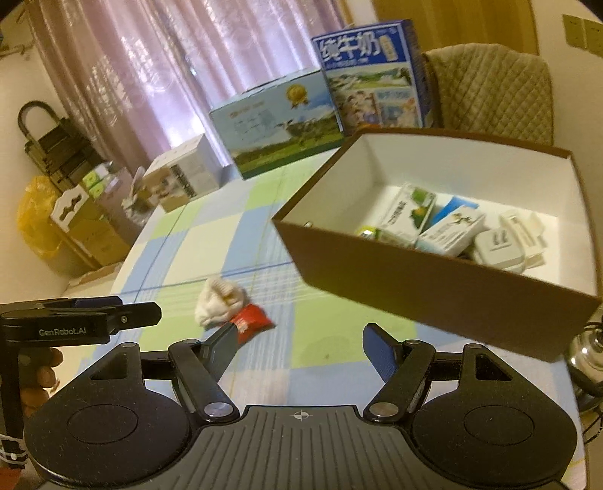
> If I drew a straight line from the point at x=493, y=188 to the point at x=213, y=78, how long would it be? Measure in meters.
about 1.531m
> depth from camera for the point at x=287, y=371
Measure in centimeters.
about 31.2cm
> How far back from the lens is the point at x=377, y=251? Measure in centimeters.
about 24.6cm
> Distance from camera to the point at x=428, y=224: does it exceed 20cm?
yes
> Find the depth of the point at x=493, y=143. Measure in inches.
about 11.8in
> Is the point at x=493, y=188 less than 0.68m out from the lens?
yes
